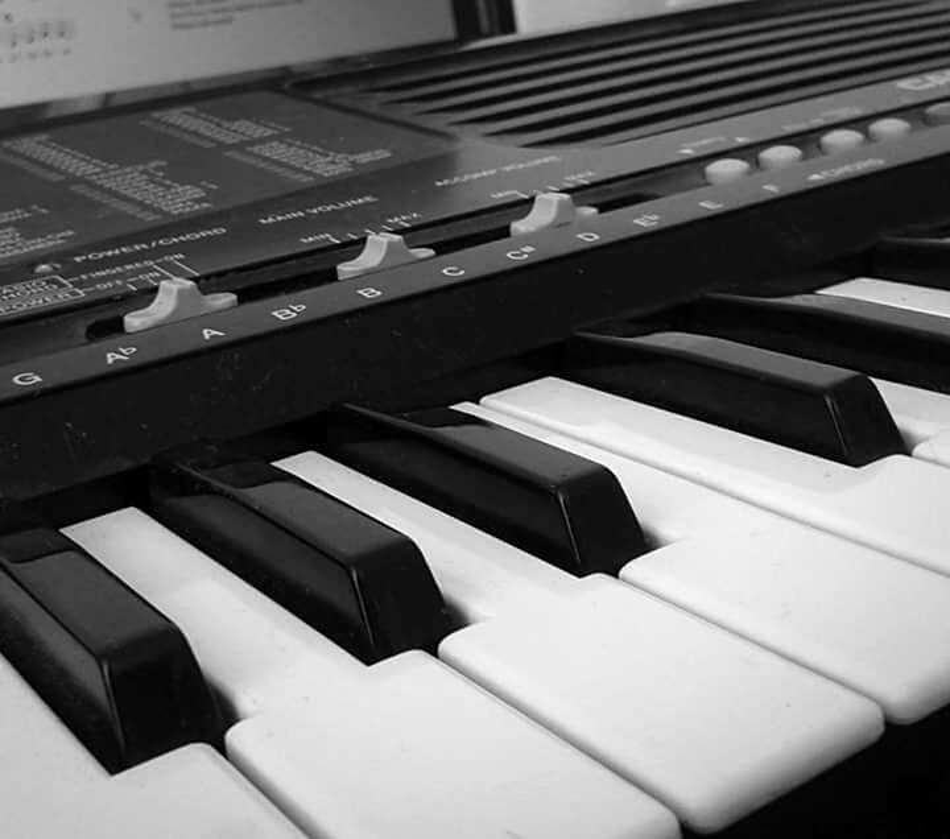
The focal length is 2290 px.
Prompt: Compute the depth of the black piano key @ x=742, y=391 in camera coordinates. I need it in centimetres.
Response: about 41.1 centimetres

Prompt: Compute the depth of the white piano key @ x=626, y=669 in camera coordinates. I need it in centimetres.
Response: about 33.0 centimetres

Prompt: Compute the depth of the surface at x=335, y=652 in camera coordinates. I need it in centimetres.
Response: about 34.1 centimetres

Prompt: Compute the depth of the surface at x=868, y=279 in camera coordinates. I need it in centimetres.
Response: about 49.2 centimetres

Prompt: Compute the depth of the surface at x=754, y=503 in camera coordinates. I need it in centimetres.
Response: about 38.2 centimetres

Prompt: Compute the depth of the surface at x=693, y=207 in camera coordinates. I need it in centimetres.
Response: about 47.2 centimetres

